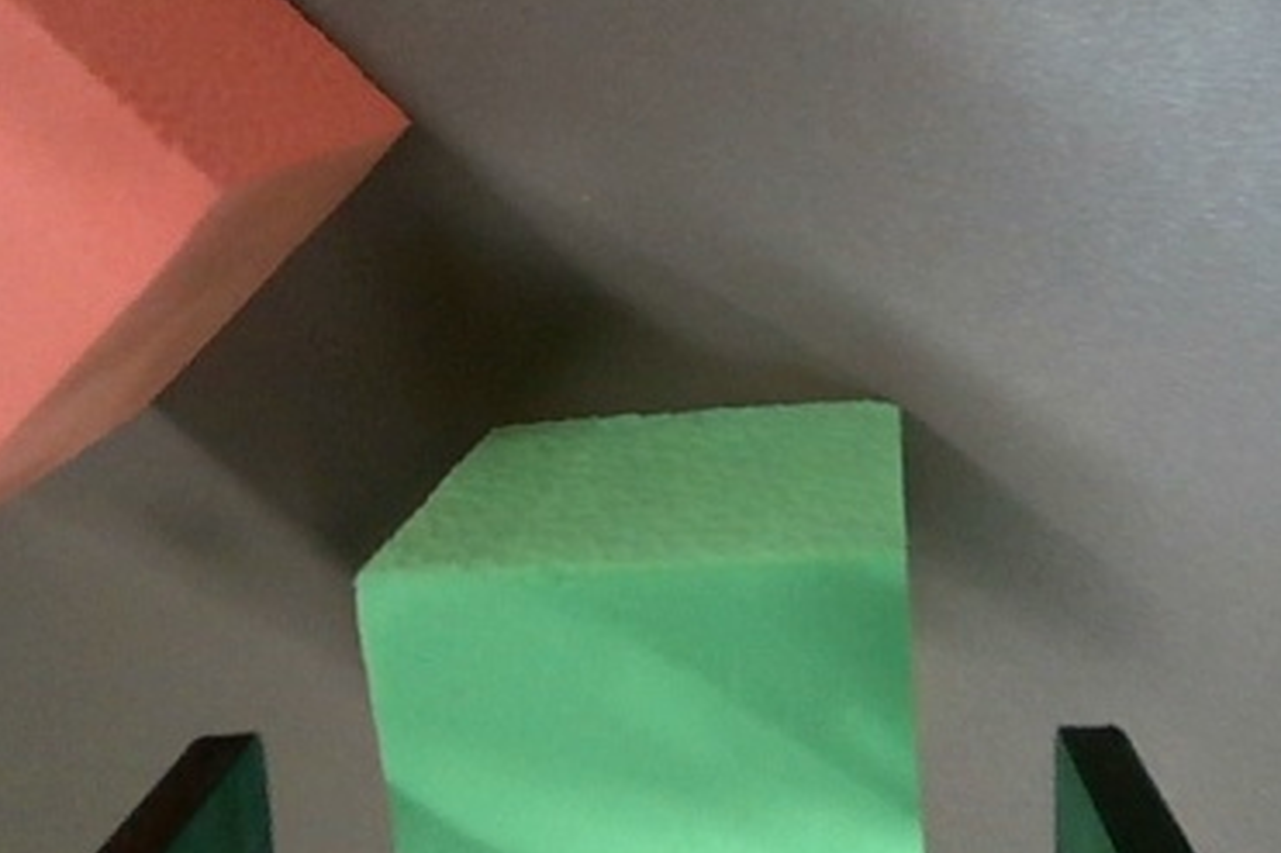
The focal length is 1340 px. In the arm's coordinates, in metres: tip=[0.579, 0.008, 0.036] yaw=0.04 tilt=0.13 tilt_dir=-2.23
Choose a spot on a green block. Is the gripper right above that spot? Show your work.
Green block: pixel (633, 633)
Spot straight below the gripper: (665, 747)
Offset right in the picture ≈ 0.000 m
Offset up in the picture ≈ 0.024 m
Picture right, in the arm's axes = (cos(yaw), sin(yaw)) = (cos(0.04), sin(0.04)) = (0.999, 0.040)
Picture up, in the arm's axes = (-sin(yaw), cos(yaw)) = (-0.040, 0.999)
Move = offset right · picture right + offset up · picture up = 0.000 · (0.999, 0.040) + 0.024 · (-0.040, 0.999) = (-0.001, 0.024) m
Goal = tip + move = (0.579, 0.008) + (-0.001, 0.024) = (0.578, 0.032) m
Distance to move = √((-0.001)² + 0.024²) = 0.024 m
Lined up (within 0.02 m)? 0.024 ≥ 0.02, so no
